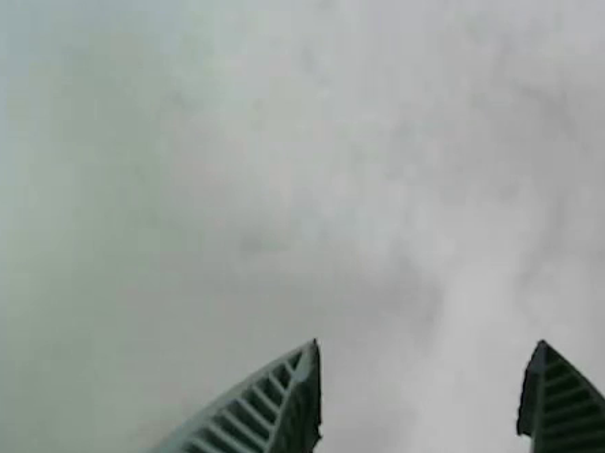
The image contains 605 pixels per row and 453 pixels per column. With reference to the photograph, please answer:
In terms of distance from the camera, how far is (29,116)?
17.5cm

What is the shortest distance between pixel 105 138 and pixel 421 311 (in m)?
0.095

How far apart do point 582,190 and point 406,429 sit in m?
0.071

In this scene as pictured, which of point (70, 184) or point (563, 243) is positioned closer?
point (563, 243)

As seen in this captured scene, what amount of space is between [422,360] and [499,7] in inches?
3.55

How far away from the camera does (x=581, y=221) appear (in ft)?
0.475

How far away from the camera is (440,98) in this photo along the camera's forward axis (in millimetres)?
155

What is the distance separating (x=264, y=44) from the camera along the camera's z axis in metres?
0.166

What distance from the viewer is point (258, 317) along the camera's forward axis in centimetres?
15.6

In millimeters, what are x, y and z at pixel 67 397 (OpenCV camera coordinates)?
(-60, 44, 162)

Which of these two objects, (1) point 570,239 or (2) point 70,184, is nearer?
(1) point 570,239

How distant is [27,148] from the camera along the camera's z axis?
17.4 centimetres

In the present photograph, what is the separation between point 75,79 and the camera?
0.174m

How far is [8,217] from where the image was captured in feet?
0.564

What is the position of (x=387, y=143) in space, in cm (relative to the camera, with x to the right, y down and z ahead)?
(2.1, -2.1, 15.6)

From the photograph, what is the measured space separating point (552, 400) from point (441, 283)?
45 millimetres

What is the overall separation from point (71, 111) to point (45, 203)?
0.026m

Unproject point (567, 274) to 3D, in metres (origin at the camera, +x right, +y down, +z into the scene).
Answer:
(0.063, 0.011, 0.144)

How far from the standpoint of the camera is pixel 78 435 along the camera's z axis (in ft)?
0.525

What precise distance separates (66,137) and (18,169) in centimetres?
1.6
